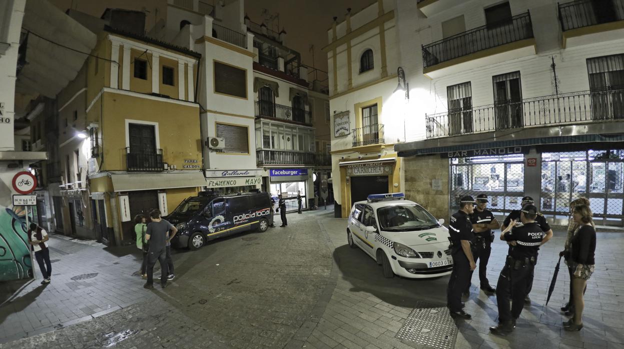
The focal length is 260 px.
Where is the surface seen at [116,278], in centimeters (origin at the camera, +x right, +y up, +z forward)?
(-541, -289, 719)

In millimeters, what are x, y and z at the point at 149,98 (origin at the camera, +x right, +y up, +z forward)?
(-7924, 3705, 12688)

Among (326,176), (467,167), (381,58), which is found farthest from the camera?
(326,176)

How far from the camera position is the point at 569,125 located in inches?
359

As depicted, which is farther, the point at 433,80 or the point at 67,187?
the point at 67,187

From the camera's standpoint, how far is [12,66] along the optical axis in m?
7.09

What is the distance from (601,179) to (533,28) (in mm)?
6140

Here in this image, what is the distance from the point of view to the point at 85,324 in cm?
477

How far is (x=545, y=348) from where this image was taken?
337 centimetres

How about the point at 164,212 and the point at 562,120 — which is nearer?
the point at 562,120

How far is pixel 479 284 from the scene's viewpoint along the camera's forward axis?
5.45 meters

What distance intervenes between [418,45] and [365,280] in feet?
39.5

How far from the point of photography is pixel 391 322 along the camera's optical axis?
4262 millimetres

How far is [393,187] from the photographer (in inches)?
545

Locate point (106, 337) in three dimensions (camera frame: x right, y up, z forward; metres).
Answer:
(-3.40, -2.70, 4.29)

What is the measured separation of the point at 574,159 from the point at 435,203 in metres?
5.04

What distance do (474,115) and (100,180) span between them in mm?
16984

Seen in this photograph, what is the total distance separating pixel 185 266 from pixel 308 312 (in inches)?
192

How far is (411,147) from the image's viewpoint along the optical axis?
41.1 feet

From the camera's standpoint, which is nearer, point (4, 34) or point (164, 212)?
point (4, 34)

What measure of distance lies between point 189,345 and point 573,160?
1302 cm

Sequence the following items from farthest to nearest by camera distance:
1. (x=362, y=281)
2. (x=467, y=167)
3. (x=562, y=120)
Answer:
(x=467, y=167) > (x=562, y=120) > (x=362, y=281)

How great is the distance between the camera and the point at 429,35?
1269 cm
